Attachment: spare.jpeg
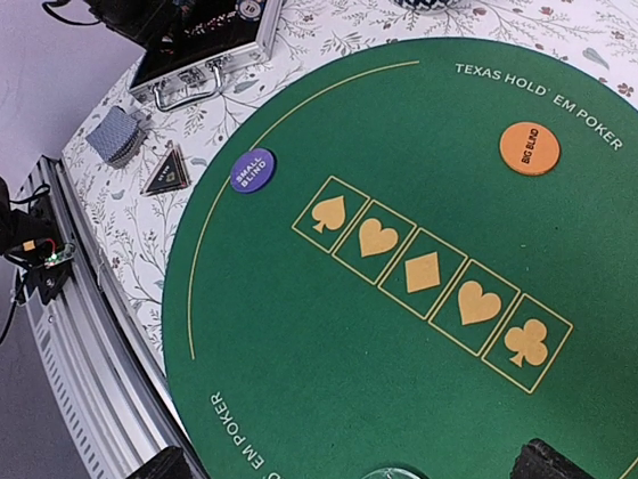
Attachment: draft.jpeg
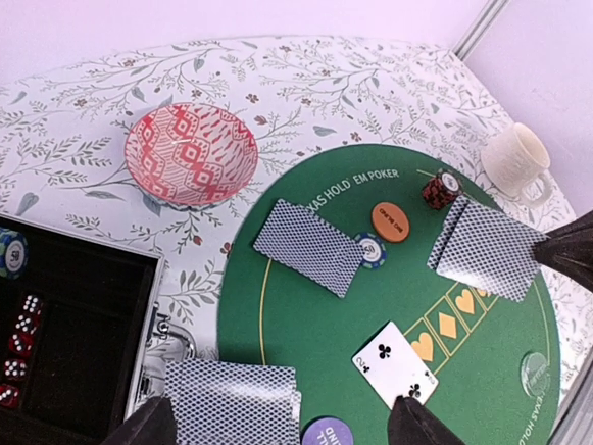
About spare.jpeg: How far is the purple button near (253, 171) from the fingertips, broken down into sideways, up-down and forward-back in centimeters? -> 9 cm to the left, 2 cm up and 29 cm forward, relative to the hand.
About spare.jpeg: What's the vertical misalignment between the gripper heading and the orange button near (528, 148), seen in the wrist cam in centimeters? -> Approximately 6 cm up.
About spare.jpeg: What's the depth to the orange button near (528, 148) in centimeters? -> 27 cm from the camera.
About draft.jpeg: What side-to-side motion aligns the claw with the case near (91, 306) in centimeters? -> 15 cm to the left, approximately.
